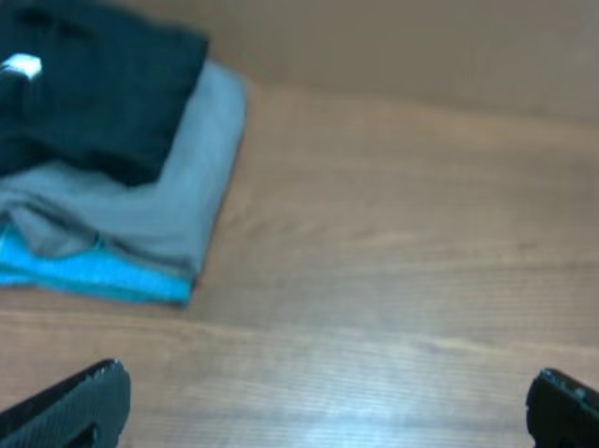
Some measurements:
Input: Teleop check: in the wrist view, should I jog up or down to line up with the black garment at column 91, row 116, and how far?
Output: The black garment at column 91, row 116 is 0.007 metres up.
Input: Operator check: the black garment at column 91, row 116 left or right of TCP?
Output: Left, that's it.
Input: Check whether the gray garment at column 72, row 208 sits less than 0.2 metres away from the jaw tips.
Output: no
